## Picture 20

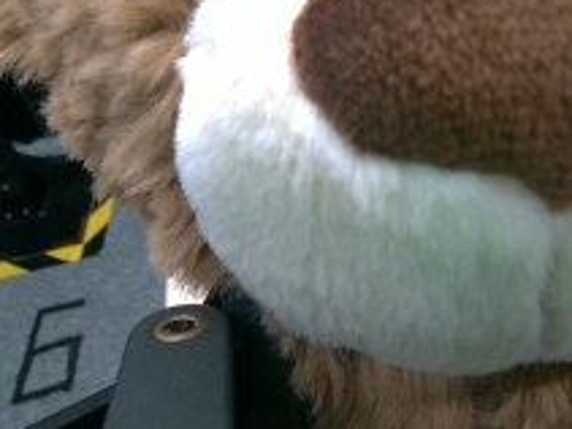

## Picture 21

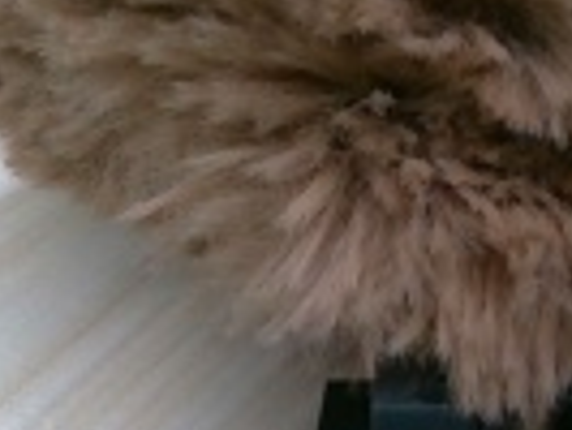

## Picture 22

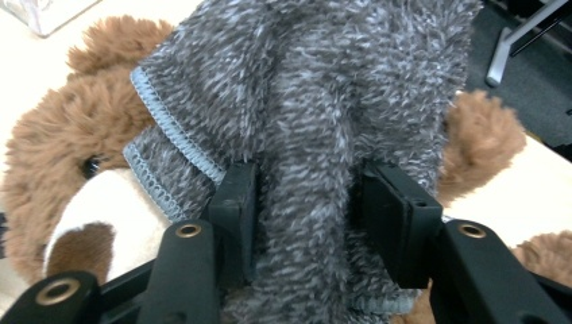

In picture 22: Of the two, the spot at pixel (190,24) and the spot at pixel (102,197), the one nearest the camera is the spot at pixel (190,24).
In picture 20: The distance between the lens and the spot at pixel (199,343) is 0.074 meters.
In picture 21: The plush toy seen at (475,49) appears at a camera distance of 0.074 meters.
